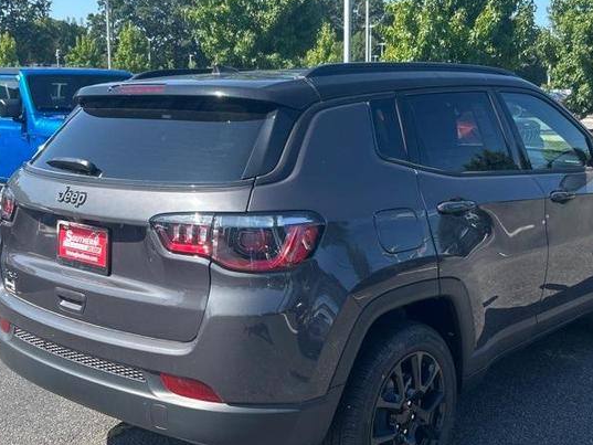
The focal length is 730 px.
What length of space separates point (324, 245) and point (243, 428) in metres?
0.68

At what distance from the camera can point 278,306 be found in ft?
8.01

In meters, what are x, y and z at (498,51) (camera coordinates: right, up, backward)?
(4.45, 3.77, -15.81)

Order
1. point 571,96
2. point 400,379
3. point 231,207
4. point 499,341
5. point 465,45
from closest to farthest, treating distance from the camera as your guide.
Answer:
point 231,207, point 400,379, point 499,341, point 465,45, point 571,96

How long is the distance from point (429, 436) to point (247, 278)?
1.19m

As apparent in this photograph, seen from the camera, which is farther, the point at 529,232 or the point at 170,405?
the point at 529,232

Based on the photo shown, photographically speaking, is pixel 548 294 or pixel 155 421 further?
pixel 548 294

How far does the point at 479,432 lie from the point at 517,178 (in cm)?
127

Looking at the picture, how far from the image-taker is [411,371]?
2967 millimetres

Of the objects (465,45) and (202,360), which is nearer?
(202,360)

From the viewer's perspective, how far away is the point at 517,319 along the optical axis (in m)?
3.56

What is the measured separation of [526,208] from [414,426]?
123 cm

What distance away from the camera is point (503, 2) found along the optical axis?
616 inches

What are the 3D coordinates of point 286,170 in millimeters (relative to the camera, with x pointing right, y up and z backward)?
(-33, 182, -2558)

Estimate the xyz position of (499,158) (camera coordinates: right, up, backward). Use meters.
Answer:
(1.00, 0.31, -3.53)

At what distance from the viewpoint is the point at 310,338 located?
8.22 feet

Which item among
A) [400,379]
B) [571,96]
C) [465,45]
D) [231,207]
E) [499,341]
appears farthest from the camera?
[571,96]

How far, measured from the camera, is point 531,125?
12.8ft

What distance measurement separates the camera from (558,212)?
380 cm

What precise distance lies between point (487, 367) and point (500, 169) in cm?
95

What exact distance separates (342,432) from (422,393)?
1.56 feet

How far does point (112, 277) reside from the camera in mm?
2749

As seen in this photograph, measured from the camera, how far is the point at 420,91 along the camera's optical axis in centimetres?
325
